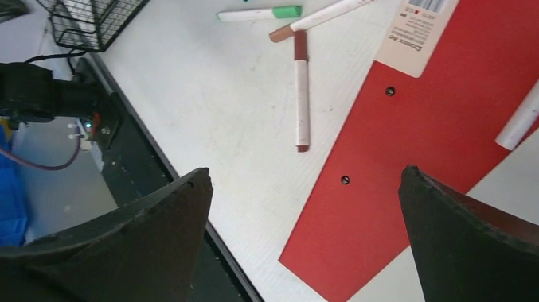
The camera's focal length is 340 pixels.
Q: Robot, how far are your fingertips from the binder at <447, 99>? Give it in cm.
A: The distance separating the binder at <447, 99> from the fingertips is 15.7 centimeters.
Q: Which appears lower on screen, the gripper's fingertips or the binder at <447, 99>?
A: In the picture, the gripper's fingertips appear lower than the binder at <447, 99>.
